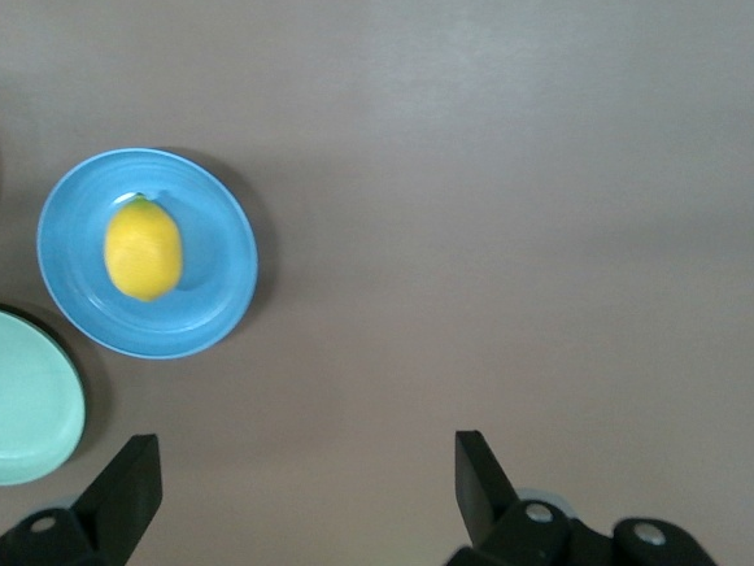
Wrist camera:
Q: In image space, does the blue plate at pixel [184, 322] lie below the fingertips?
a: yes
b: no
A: b
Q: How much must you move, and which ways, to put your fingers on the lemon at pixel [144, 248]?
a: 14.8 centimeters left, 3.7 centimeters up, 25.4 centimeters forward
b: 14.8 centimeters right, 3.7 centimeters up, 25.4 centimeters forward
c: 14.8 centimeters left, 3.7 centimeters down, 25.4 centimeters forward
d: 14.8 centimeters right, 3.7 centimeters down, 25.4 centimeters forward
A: a
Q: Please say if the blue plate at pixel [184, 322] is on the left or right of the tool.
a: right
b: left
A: b
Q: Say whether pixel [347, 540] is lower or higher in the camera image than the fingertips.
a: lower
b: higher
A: a
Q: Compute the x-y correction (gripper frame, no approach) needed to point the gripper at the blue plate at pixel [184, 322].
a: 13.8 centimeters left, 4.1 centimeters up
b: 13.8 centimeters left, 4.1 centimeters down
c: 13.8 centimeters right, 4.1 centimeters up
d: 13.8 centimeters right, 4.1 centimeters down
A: b
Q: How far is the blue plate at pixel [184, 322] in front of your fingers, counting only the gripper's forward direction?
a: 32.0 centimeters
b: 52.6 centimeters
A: a
